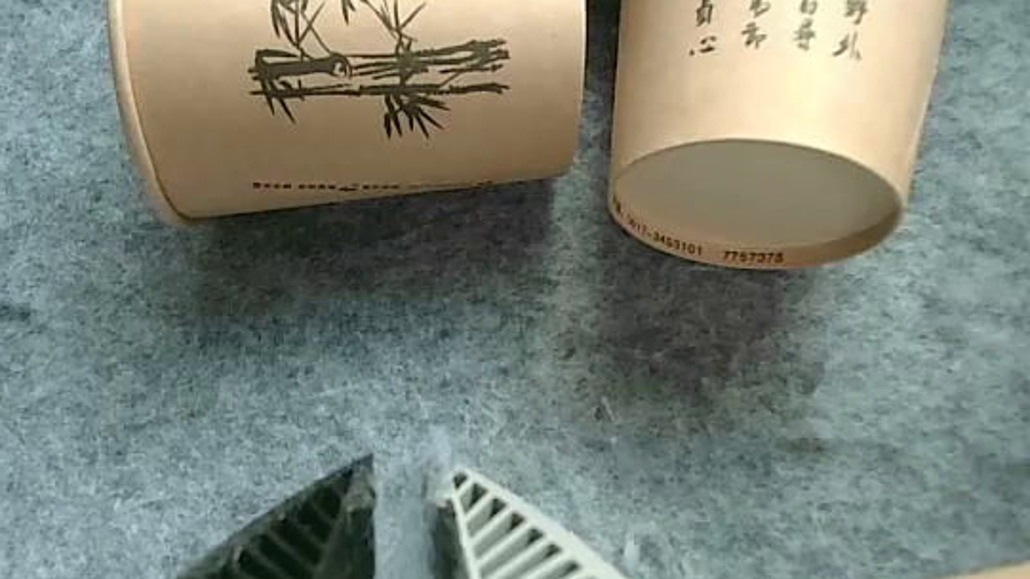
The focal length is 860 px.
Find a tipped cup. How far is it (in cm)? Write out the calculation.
Pixel: (353, 54)
Edge pixels: (113, 56), (585, 56)
Apparent size = 585 - 113 = 472 px
Real size ~ 8.7 cm
Depth = focal length * real size / apparent size = 860 * 8.7 / 472 = 15.9 cm
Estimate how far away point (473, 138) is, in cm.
17.1
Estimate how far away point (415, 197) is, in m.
0.209
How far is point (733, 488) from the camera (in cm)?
17.2
